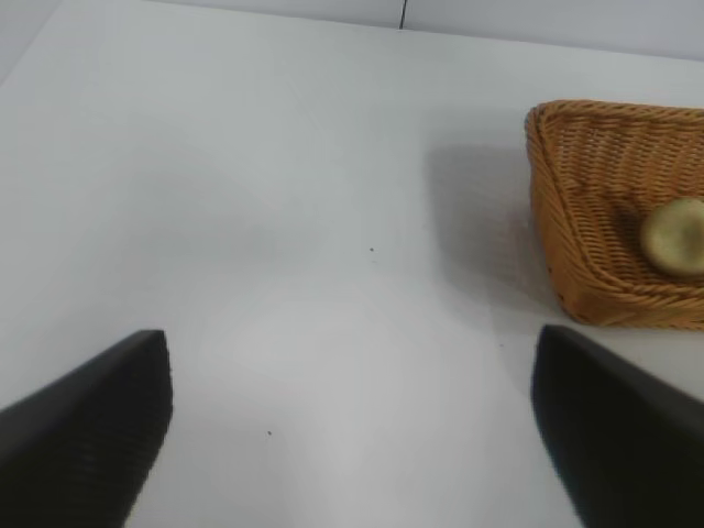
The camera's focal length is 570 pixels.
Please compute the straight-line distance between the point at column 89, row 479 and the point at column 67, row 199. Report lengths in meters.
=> ~0.433 m
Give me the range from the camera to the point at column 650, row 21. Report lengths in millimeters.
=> Looks like 659 mm.
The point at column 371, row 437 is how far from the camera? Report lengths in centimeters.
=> Roughly 36.5 cm.
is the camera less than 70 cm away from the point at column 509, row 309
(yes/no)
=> yes
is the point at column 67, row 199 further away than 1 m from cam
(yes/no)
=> no
